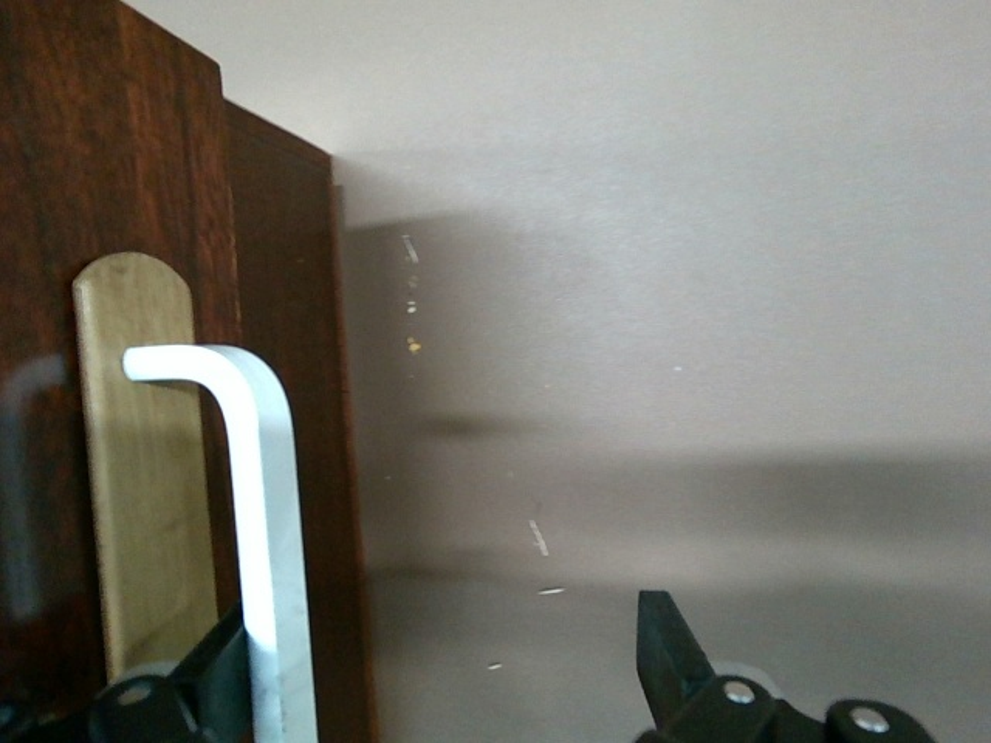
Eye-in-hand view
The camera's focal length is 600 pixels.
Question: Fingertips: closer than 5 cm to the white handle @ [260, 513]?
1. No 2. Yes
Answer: 1

